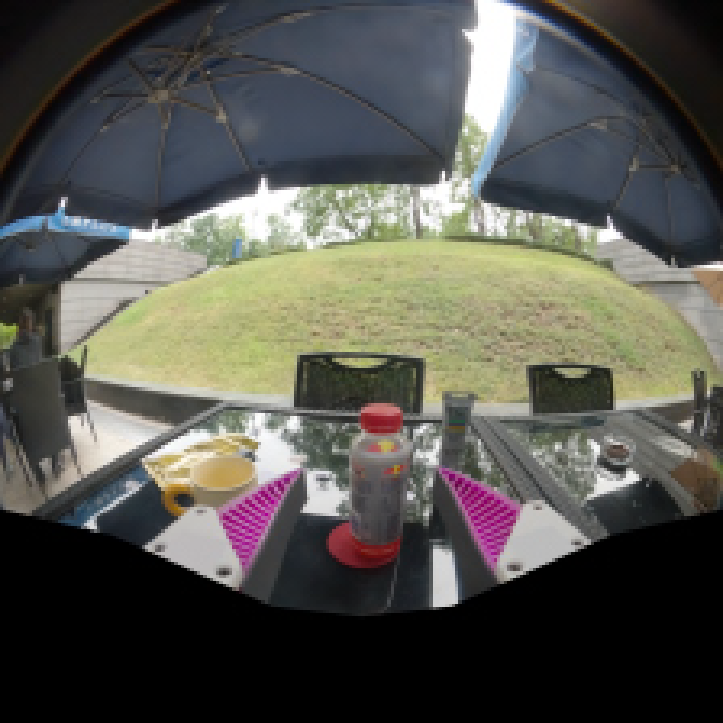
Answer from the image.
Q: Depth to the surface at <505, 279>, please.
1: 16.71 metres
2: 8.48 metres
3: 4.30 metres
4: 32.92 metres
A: 3
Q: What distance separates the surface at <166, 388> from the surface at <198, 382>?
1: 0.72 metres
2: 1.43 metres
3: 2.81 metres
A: 1
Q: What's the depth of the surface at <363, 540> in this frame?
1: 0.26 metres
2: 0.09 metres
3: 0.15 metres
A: 1
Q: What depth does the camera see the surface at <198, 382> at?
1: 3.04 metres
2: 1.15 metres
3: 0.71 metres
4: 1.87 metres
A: 1
